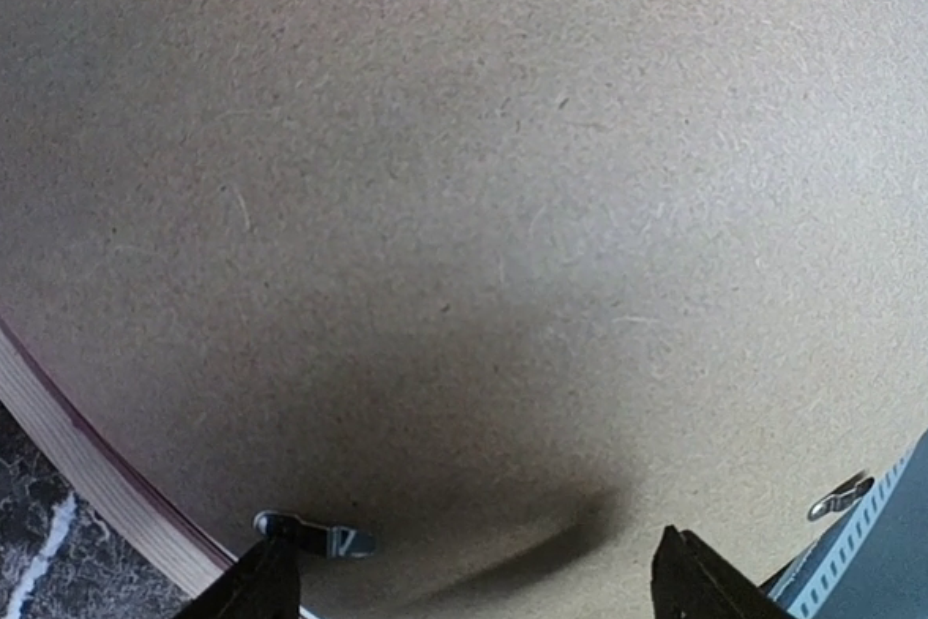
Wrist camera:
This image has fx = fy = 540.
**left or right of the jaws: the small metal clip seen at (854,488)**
Right

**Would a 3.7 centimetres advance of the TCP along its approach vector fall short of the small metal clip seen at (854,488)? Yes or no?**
No

